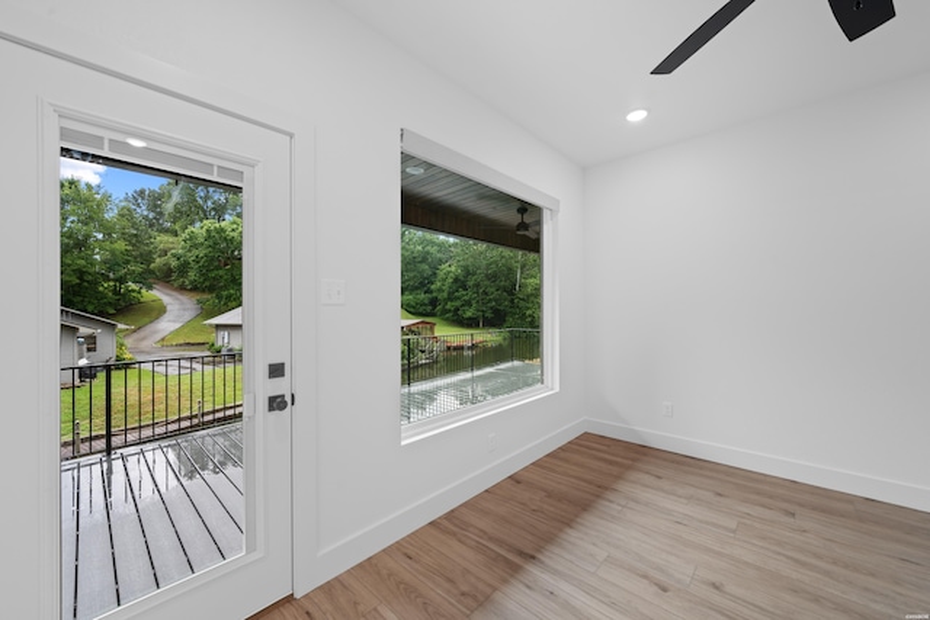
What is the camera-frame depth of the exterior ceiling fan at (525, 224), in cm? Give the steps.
Edges: (527, 204), (527, 236)
Actual size across the view ≈ 29.7 cm
Size in pixels = 236 − 204 = 32 px
Focal length ≈ 380 px
Distance = focal length × actual size ÷ size in pixels = 380 × 29.7 ÷ 32 = 352.7 cm
